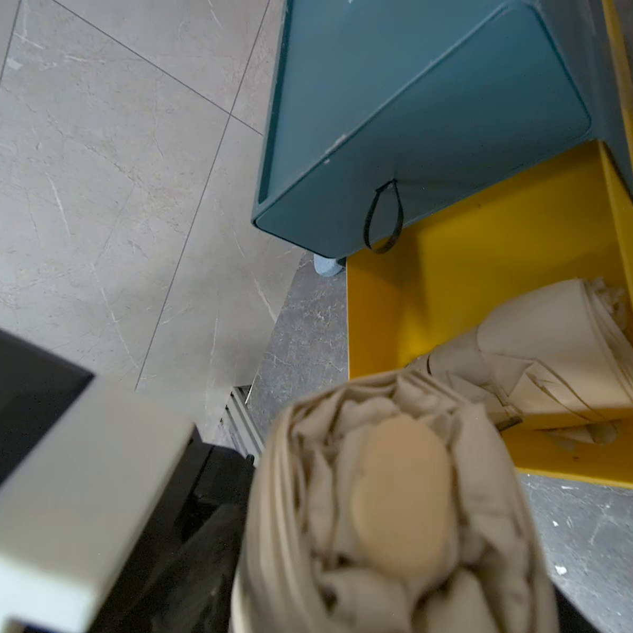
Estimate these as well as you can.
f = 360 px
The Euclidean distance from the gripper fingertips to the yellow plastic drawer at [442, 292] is 9.1 inches.
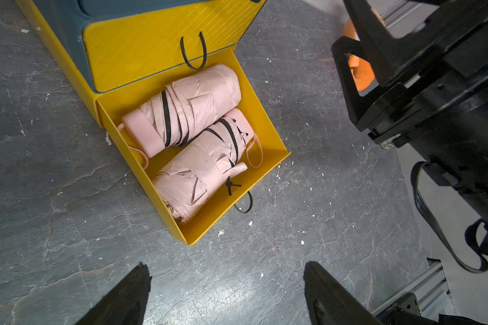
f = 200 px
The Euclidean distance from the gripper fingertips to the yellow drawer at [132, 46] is 6.2 inches.
